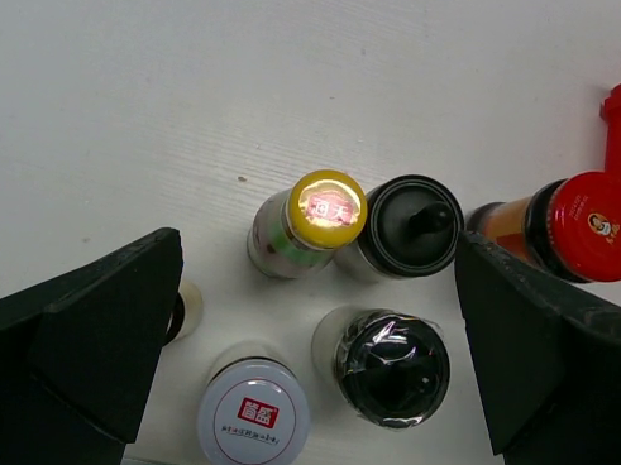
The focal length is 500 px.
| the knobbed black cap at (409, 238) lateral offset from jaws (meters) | 0.048 right |
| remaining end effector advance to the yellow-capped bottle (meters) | 0.034 |
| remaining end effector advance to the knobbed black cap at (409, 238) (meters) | 0.076 |
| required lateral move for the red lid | right |
